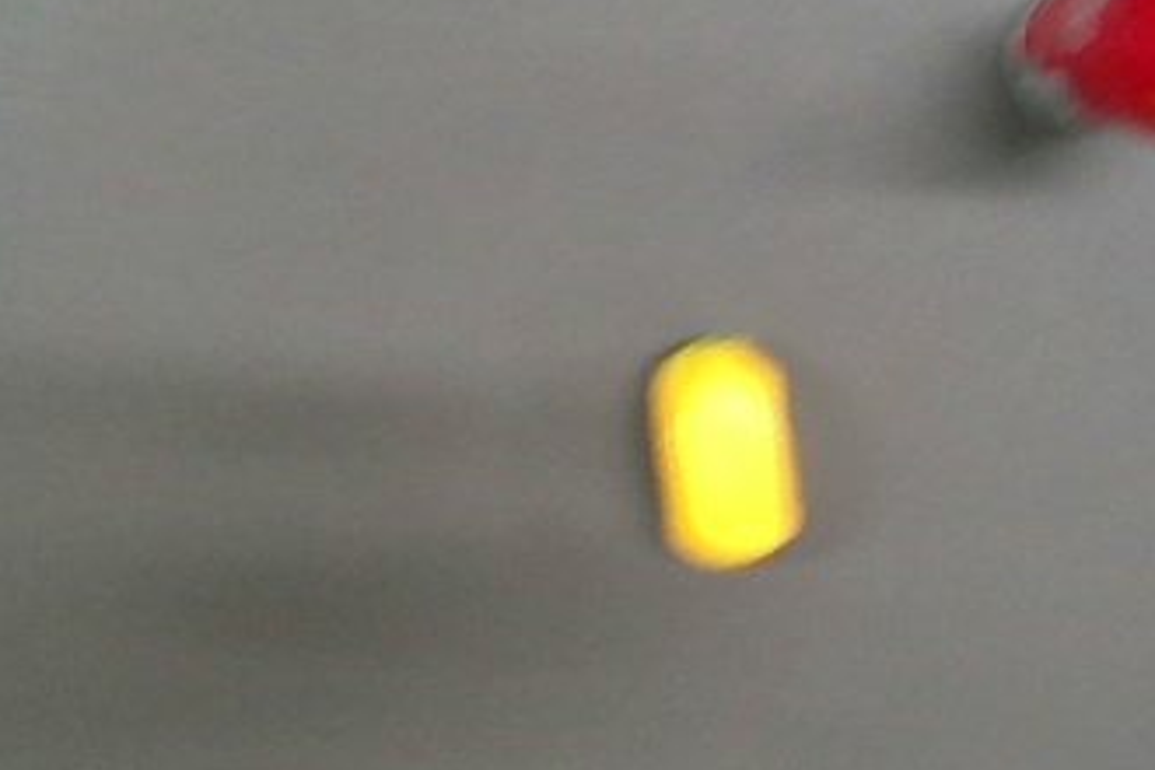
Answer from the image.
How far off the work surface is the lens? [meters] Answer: About 0.484 m.
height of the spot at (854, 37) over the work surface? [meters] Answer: About 0.000 m.
